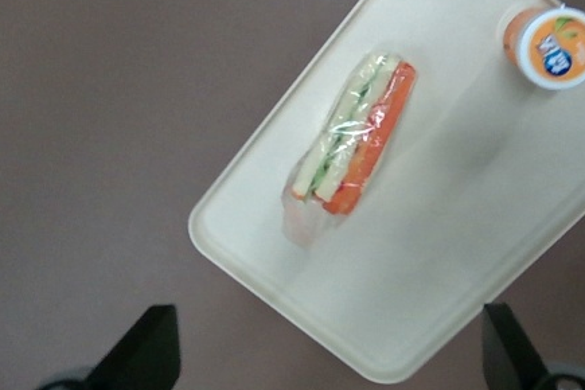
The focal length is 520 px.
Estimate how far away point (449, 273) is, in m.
0.48
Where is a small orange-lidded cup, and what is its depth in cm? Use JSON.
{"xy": [557, 49], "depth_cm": 34.3}
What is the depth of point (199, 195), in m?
0.49
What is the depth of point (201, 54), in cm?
45.3
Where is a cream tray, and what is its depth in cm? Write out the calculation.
Position in the image: (496, 213)
Opposite edges: (309, 65), (536, 259)
Size in the image = sqrt((536 - 309)**2 + (259 - 65)**2) = 299 px
Real size ~ 26.9 cm
Distance from the camera = focal length * real size / size in the image = 520 * 26.9 / 299 = 46.8 cm
